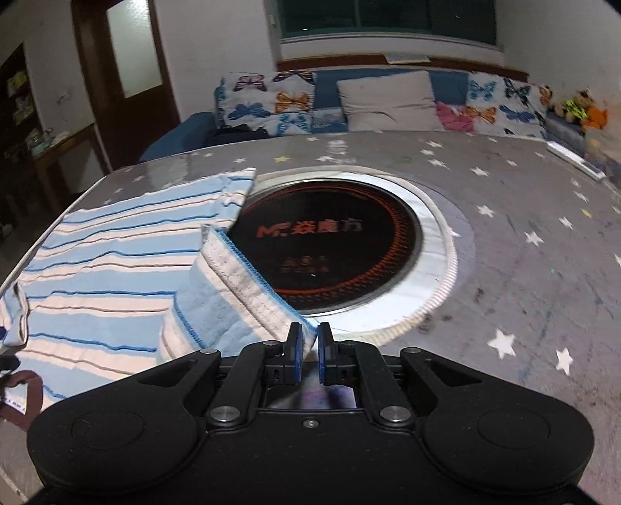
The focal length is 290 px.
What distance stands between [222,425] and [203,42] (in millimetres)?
2230

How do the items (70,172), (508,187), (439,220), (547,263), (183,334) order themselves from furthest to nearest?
1. (70,172)
2. (508,187)
3. (439,220)
4. (547,263)
5. (183,334)

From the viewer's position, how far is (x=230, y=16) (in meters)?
1.38

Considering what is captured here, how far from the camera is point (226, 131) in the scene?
59.34 inches

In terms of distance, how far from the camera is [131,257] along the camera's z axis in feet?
0.98

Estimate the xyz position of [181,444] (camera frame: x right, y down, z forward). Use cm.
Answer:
(-2.5, 3.6, 4.4)

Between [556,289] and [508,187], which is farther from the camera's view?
[508,187]

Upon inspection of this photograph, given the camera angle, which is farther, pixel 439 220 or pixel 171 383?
pixel 439 220

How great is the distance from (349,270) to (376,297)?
0.131ft

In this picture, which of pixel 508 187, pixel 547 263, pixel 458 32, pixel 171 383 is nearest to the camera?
pixel 171 383

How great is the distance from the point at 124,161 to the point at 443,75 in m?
2.68

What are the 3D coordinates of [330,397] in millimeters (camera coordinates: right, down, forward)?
(12, 85, 167)

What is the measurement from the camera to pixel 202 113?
5.277 feet

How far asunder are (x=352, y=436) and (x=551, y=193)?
46.3 centimetres

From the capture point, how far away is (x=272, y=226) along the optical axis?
0.32 meters

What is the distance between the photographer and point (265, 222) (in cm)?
33.3

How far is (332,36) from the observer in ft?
6.11

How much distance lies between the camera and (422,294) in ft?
0.73

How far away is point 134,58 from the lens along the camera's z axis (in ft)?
5.54

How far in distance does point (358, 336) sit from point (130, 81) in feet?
9.22

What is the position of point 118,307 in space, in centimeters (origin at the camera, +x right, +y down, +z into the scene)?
(-18.9, 4.7, 23.9)

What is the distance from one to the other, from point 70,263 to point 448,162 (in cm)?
59.1

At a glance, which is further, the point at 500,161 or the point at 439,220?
the point at 500,161
